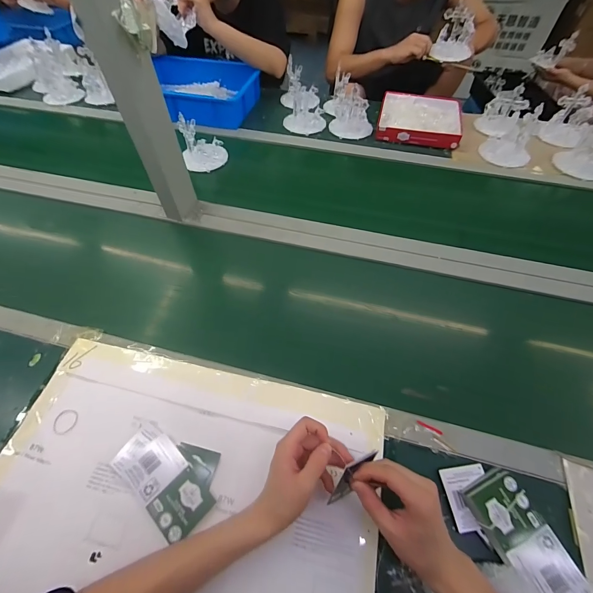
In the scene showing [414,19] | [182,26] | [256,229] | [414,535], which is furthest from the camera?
[414,19]

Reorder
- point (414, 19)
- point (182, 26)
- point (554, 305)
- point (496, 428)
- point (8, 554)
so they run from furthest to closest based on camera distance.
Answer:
point (496, 428)
point (414, 19)
point (554, 305)
point (182, 26)
point (8, 554)

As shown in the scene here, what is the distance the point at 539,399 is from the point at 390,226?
1010mm

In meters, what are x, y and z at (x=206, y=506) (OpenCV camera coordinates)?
(-0.120, 0.279, 0.407)

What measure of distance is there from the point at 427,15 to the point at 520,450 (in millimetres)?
1412

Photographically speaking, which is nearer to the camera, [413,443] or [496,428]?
[413,443]

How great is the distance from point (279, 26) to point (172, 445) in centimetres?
138.1

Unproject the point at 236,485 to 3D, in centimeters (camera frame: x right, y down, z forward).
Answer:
(-8.4, 26.2, 42.6)

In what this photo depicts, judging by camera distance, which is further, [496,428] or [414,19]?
[496,428]

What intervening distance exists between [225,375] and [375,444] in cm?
25.5

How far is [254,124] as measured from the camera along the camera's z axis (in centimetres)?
97.2

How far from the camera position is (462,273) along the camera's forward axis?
3.404 ft

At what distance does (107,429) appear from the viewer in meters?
0.465

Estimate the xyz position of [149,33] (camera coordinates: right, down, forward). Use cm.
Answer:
(-22.2, -39.8, 46.4)

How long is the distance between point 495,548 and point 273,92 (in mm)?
1311

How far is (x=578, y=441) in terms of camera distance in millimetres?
1276

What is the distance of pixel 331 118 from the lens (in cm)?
97.6

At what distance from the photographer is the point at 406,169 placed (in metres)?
1.024

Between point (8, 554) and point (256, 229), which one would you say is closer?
point (8, 554)

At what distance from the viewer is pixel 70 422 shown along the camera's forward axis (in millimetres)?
474

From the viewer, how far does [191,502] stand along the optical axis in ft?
1.333

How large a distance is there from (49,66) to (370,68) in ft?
3.709

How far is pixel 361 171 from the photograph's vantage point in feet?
3.393
